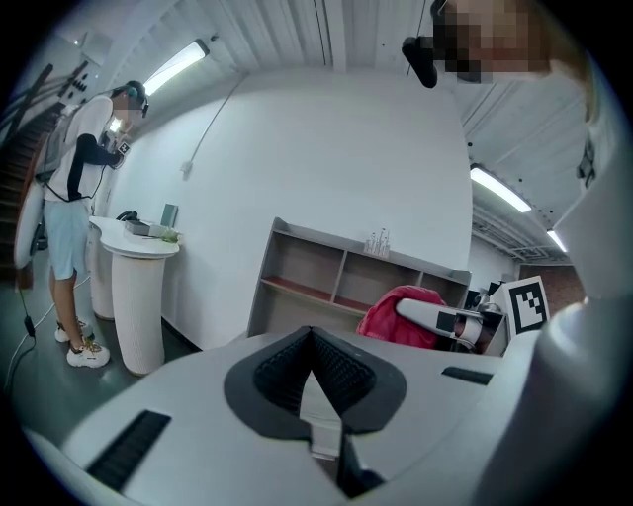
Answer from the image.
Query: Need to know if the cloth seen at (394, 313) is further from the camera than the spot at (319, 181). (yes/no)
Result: no
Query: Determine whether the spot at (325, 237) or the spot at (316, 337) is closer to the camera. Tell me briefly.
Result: the spot at (316, 337)
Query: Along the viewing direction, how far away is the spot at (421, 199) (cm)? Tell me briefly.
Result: It's roughly 65.5 cm from the lens.
